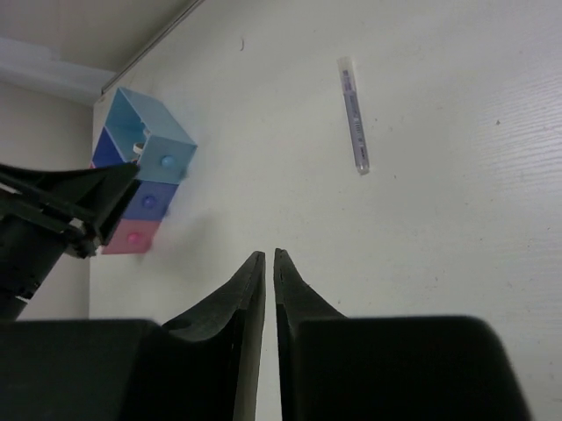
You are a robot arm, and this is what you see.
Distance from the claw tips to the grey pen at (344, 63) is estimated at 27 centimetres.
